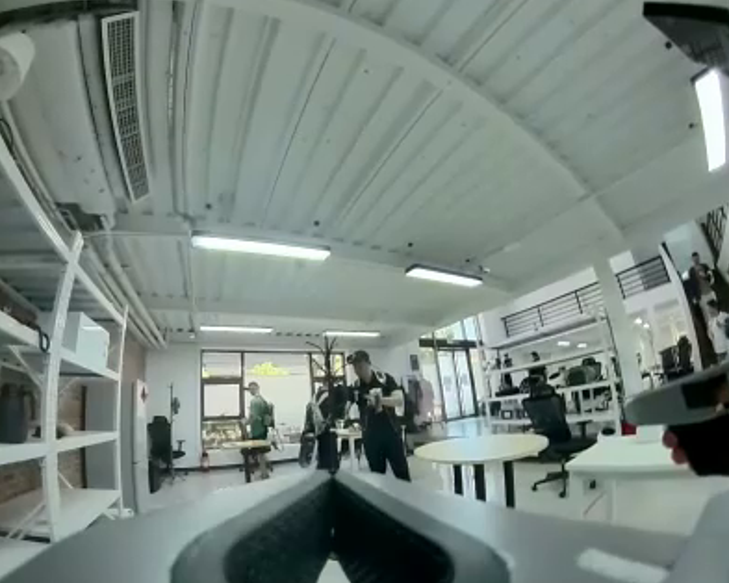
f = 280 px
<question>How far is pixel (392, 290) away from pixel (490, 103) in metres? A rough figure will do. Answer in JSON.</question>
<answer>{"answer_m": 3.1}</answer>
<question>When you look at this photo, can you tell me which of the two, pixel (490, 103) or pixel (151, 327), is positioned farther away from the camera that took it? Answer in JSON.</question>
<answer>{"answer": "pixel (151, 327)"}</answer>
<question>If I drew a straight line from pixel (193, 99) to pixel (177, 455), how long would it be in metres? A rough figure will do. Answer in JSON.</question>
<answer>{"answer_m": 5.1}</answer>
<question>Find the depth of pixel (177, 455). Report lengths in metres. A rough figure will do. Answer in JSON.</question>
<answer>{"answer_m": 3.6}</answer>
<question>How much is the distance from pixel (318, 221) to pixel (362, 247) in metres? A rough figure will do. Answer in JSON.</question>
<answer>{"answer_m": 0.6}</answer>
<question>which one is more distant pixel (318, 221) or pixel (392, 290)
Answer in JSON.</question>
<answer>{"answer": "pixel (392, 290)"}</answer>
